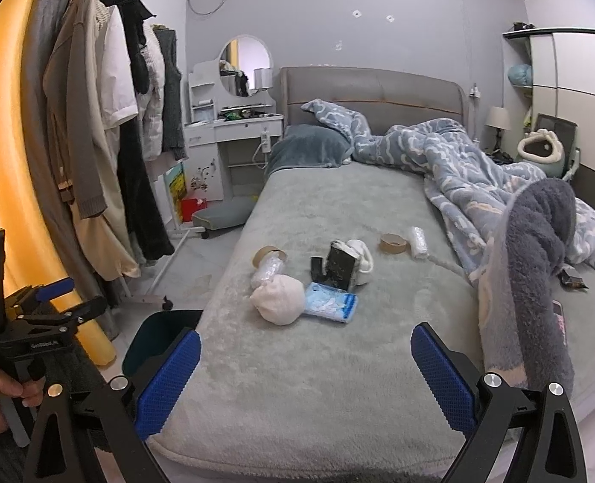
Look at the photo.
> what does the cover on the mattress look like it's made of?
It looks like a soft, fleecy plush fabric.
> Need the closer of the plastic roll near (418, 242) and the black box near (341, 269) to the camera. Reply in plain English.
From the camera's viewpoint, the closer of the plastic roll near (418, 242) and the black box near (341, 269) is the black box.
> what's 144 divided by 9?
It's 16
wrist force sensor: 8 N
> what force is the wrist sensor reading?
The wrist force sensor reads 8 N.
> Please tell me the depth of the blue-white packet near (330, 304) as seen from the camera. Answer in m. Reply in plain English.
Along the camera's viewing axis, the blue-white packet near (330, 304) is 0.346 m out.
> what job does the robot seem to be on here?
Probably tidying items off a bed
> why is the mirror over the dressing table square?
It isn't, it's rounded
